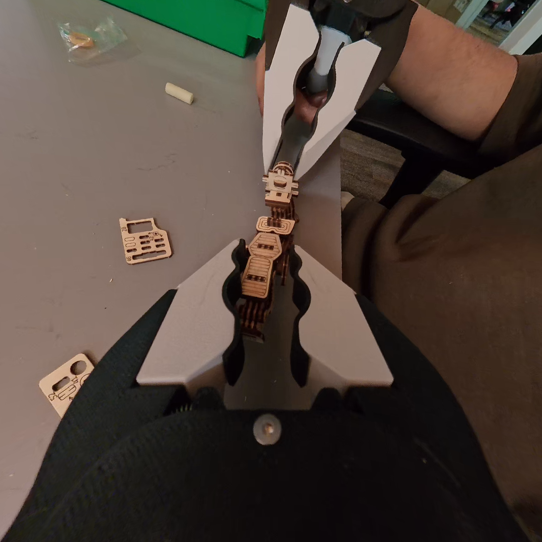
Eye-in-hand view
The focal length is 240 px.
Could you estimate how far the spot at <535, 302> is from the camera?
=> 15.0 cm
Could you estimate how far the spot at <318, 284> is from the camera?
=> 9.9 cm
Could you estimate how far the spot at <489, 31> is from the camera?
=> 320.2 cm
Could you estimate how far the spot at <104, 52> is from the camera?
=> 23.7 cm
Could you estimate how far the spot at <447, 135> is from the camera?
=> 29.5 cm
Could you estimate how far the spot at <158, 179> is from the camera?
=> 19.3 cm
